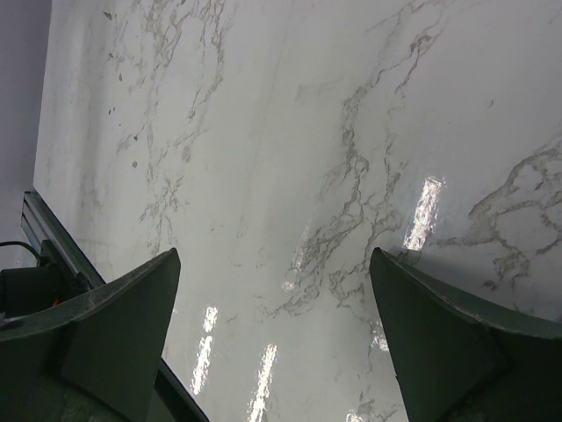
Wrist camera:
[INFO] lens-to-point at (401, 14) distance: 14.8 cm
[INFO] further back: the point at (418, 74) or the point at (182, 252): the point at (182, 252)
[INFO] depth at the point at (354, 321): 16.1 cm
